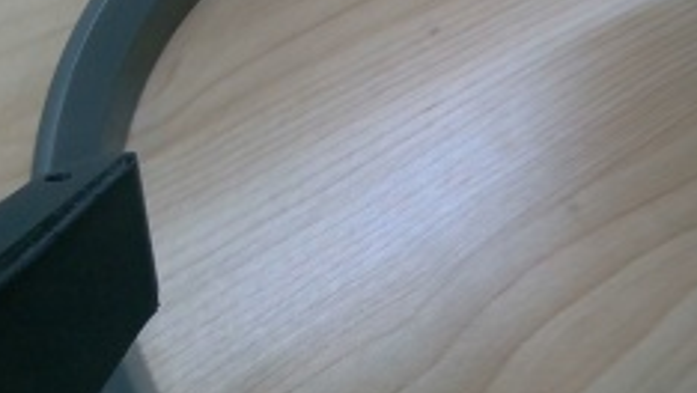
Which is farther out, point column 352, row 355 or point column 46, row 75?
point column 46, row 75
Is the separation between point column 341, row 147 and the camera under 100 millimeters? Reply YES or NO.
NO
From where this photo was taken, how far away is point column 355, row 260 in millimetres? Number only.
177
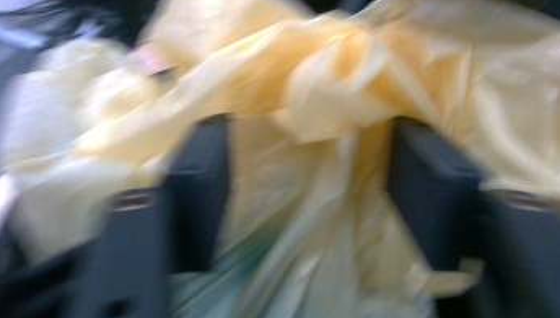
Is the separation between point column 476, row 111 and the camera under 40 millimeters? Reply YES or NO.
NO
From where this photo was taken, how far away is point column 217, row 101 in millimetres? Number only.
111
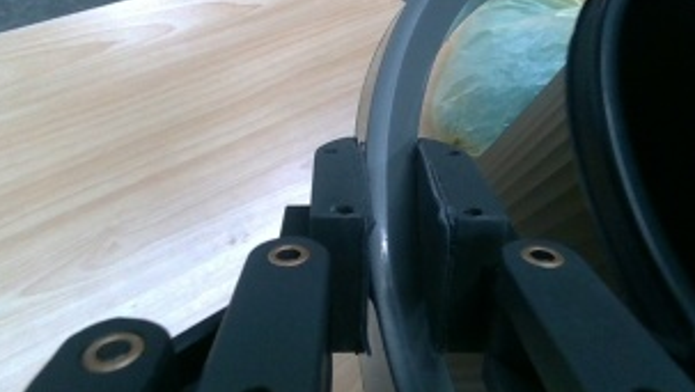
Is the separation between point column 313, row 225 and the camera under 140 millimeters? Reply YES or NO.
YES
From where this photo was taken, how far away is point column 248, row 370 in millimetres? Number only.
57
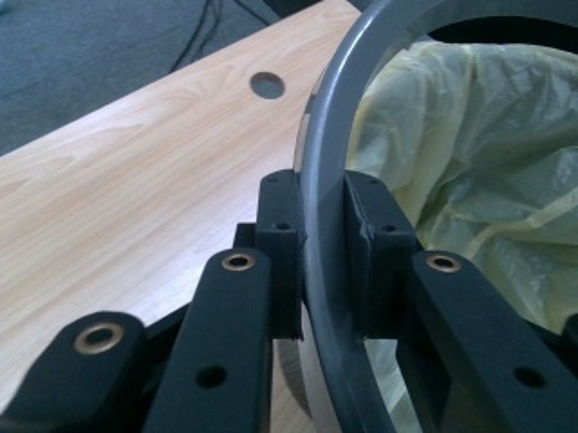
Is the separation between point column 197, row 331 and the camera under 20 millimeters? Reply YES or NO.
NO
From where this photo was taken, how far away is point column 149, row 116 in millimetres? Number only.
474
